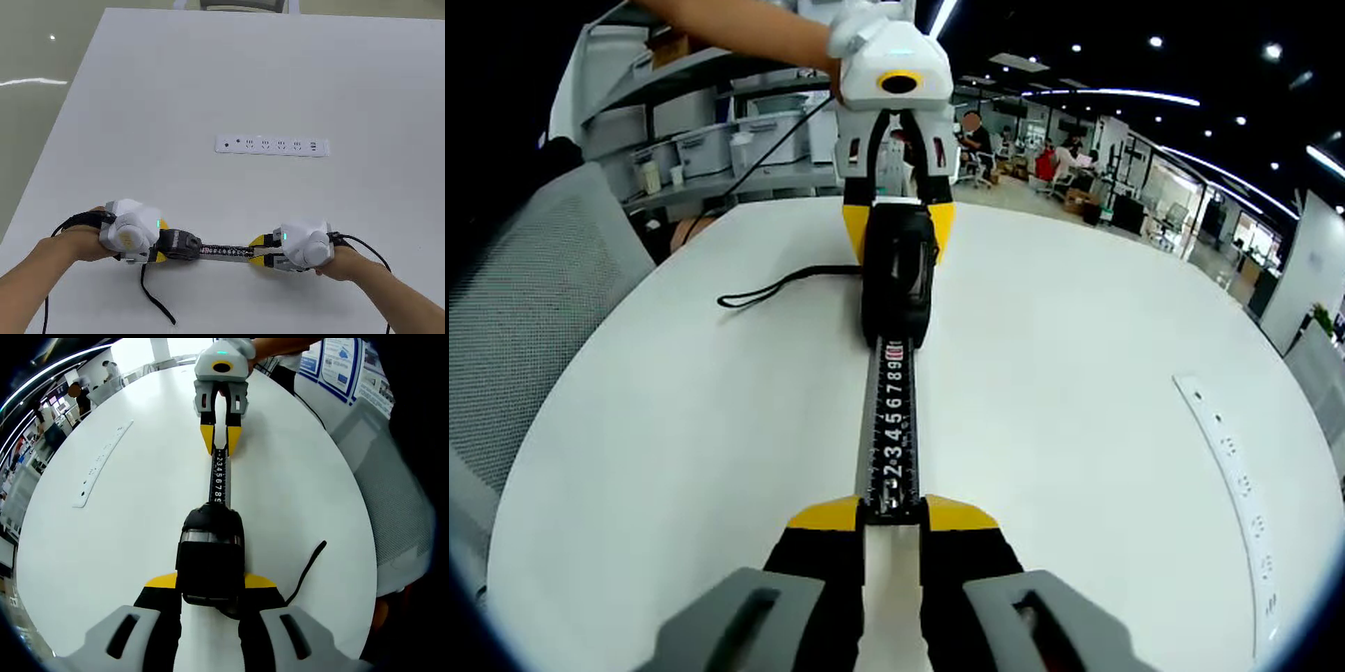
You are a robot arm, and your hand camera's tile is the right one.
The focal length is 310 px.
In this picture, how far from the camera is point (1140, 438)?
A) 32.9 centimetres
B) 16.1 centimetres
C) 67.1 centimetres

B) 16.1 centimetres

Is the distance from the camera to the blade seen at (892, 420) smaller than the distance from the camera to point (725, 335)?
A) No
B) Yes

B) Yes

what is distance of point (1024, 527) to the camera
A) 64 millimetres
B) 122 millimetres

B) 122 millimetres

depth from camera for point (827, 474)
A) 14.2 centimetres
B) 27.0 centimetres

A) 14.2 centimetres

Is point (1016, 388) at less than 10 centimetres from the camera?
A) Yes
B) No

B) No

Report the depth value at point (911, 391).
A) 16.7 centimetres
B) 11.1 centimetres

A) 16.7 centimetres

